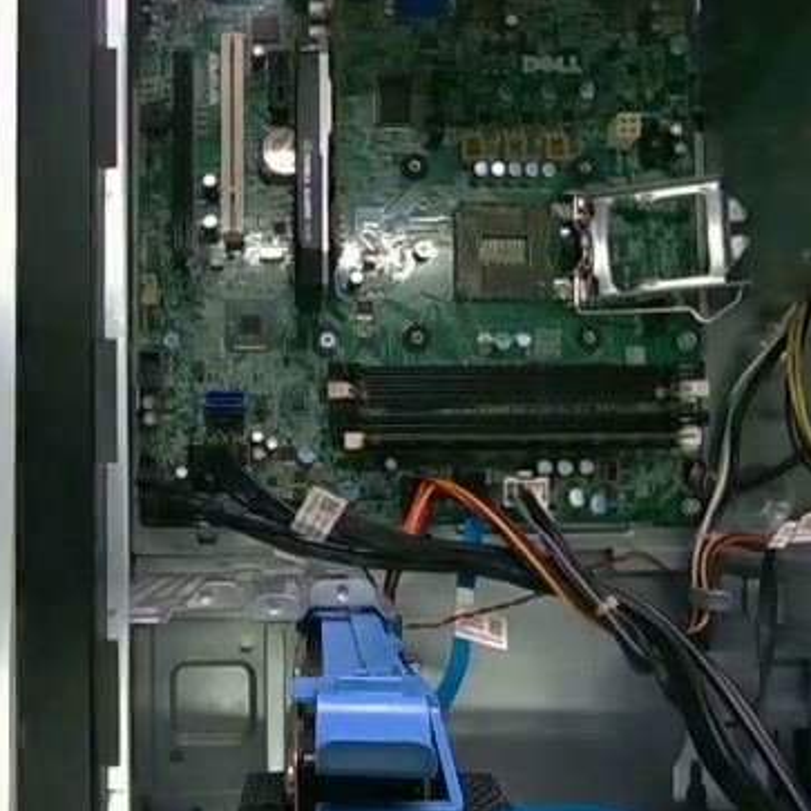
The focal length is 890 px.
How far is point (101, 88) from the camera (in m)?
0.229
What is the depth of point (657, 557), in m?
0.391
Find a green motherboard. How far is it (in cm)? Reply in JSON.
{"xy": [544, 92], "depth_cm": 38.5}
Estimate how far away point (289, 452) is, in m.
0.380
